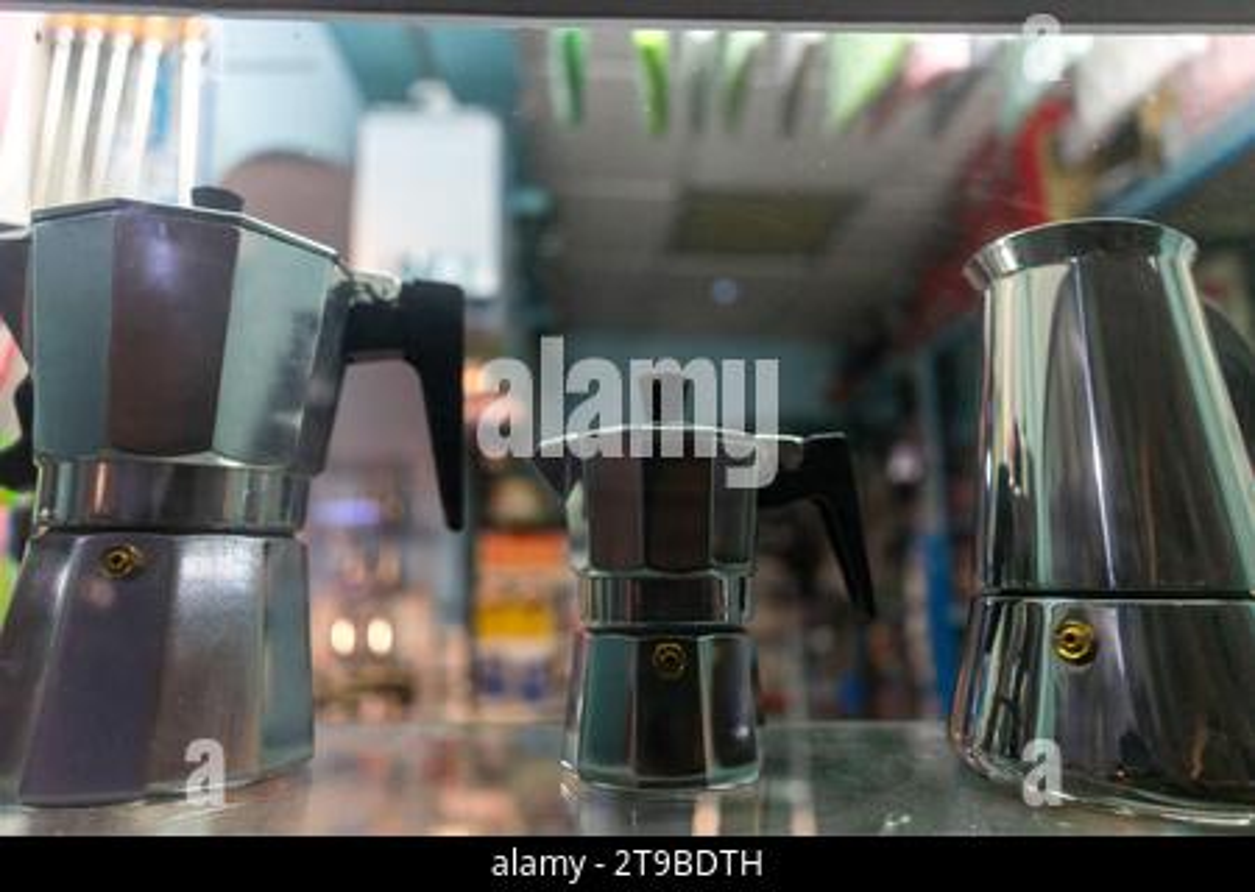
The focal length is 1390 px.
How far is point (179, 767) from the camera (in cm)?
44.7
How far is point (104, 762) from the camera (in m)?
0.439
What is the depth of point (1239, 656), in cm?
44.2
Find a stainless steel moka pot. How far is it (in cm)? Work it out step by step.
Pixel: (679, 592)
Opposite edges: (634, 787), (715, 430)
Span in the image = √((715 - 634)² + (787 - 430)²) = 366 px
Real span ≈ 12.5 cm
Distance = focal length × real span / span in the image = 1390 × 12.5 / 366 = 47.5 cm
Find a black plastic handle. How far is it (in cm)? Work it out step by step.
Pixel: (433, 363)
Opposite edges: (402, 285), (461, 528)
Span in the image = √((461 - 402)² + (528 - 285)²) = 250 px
Real span ≈ 9.5 cm
Distance = focal length × real span / span in the image = 1390 × 9.5 / 250 = 52.8 cm
